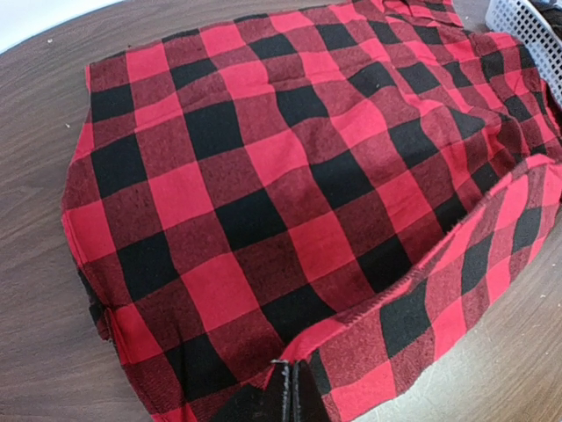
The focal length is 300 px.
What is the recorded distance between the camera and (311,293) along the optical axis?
0.195 metres

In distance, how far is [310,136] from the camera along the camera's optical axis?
23.2 cm

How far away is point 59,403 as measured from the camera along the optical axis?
146 mm

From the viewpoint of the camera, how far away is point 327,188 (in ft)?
0.725

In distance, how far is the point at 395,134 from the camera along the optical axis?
242 millimetres

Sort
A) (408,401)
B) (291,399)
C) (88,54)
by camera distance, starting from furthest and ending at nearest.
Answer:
(88,54)
(408,401)
(291,399)

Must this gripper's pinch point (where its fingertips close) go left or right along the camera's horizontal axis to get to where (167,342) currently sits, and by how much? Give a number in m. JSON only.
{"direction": "left", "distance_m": 0.080}

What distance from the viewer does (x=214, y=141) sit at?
0.702 feet

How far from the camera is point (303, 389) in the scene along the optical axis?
0.073 meters

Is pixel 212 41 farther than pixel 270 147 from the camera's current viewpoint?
Yes

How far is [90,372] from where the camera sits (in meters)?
0.159

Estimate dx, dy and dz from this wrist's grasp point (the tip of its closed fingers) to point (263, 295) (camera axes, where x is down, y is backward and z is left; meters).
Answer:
(-0.003, -0.096, 0.017)

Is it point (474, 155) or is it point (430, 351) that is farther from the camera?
point (474, 155)

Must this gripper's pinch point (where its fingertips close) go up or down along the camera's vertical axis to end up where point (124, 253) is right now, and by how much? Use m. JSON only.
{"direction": "up", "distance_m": 0.030}

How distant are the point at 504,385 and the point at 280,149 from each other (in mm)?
306

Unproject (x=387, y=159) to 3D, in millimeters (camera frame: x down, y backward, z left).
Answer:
(-51, -236, -84)

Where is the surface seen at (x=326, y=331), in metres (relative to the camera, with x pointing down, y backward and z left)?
(0.053, -0.133, -0.018)

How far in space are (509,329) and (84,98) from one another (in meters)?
0.465

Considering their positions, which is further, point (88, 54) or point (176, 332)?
point (88, 54)

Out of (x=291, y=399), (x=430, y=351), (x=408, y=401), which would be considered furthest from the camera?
(x=408, y=401)

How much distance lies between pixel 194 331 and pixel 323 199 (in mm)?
130

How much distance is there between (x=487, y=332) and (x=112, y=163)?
13.79 inches

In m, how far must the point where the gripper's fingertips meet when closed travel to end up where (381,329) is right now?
0.085

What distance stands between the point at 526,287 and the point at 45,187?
46.8cm

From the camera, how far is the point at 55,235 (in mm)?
181

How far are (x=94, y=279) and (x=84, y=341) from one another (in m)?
0.048

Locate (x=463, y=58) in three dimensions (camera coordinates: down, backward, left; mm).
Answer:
(-218, -310, -236)
